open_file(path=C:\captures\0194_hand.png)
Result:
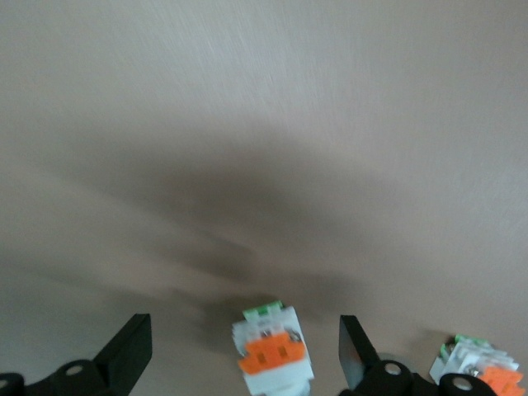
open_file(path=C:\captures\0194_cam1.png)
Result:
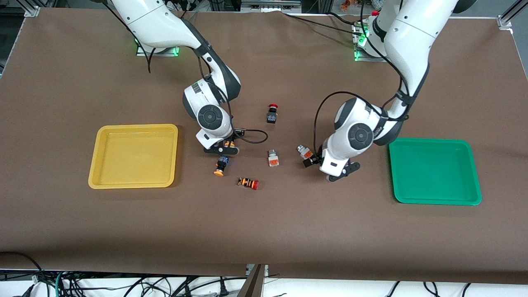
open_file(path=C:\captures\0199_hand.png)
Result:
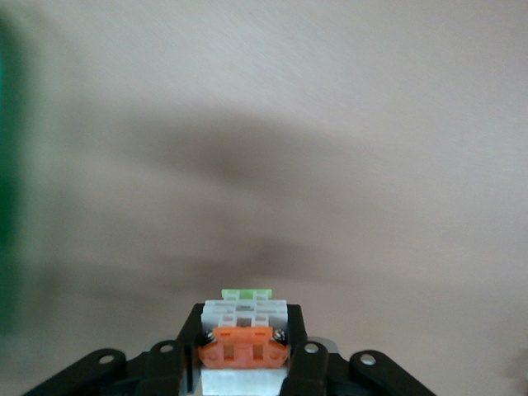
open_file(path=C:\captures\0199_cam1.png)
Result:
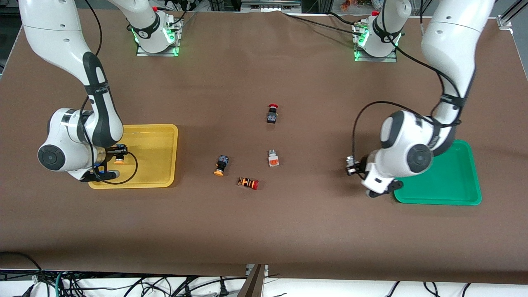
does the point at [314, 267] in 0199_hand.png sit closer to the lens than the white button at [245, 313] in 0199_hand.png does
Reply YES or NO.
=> NO
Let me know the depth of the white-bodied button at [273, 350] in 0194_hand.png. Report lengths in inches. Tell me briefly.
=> 6.8in, roughly.
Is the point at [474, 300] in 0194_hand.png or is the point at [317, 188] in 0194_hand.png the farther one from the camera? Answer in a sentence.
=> It would be the point at [474, 300] in 0194_hand.png.
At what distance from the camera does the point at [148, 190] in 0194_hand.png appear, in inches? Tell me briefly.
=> Somewhere near 6.7in.
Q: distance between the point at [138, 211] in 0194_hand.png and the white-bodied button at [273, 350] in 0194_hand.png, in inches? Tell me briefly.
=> Around 4.1in, point to point.
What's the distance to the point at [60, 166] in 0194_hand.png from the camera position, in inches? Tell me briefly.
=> About 6.4in.
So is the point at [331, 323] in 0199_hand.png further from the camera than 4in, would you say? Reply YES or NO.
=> YES
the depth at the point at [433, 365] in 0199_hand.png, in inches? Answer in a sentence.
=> The camera is 11.1in from the point at [433, 365] in 0199_hand.png.
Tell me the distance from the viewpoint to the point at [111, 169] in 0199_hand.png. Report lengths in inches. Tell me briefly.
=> 8.1in from the camera.
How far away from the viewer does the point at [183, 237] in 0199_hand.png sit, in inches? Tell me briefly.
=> Roughly 8.8in from the viewpoint.
